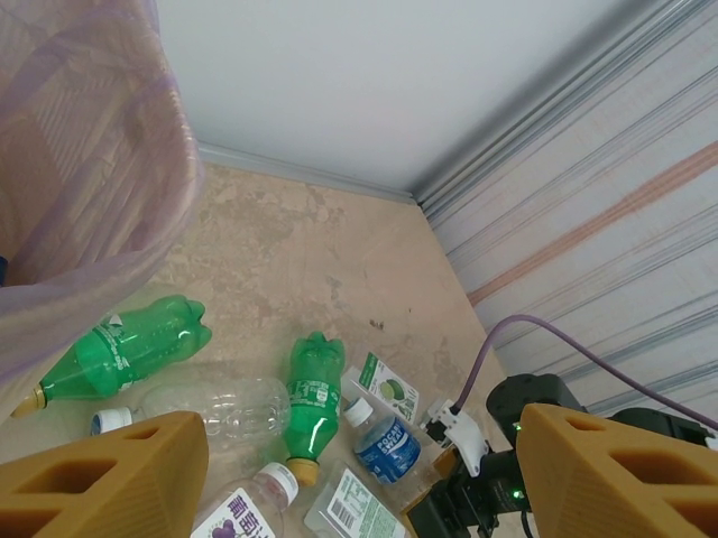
So is point (233,439) further from the camera than 30 centimeters, would you say? Return a boolean.
True
Check if point (552,270) is closer to camera than point (172,104). Return a boolean.
False
What is the distance between the camera and point (443,170) in cm? Leave out the unit.
102.9
